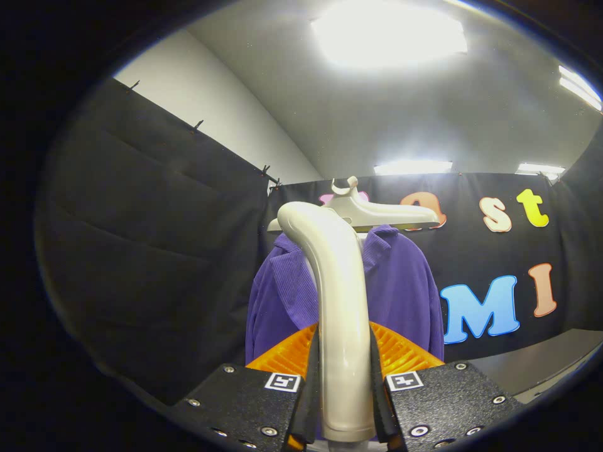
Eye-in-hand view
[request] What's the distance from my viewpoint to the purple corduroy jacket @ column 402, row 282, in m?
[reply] From the lens, the purple corduroy jacket @ column 402, row 282 is about 0.28 metres away.
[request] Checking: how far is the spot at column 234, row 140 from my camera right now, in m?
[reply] The distance from the camera to the spot at column 234, row 140 is 1.67 metres.
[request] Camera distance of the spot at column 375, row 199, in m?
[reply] The spot at column 375, row 199 appears at a camera distance of 1.03 metres.
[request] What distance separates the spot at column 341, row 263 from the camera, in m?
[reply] Looking through the camera, the spot at column 341, row 263 is about 0.13 metres away.
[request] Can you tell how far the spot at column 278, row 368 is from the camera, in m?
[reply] The spot at column 278, row 368 sits 0.07 metres from the camera.
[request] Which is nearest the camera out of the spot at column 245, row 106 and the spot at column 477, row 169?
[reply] When the spot at column 245, row 106 and the spot at column 477, row 169 are compared by distance to the camera, the closer is the spot at column 245, row 106.
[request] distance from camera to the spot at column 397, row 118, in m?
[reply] The spot at column 397, row 118 is at a depth of 1.98 metres.
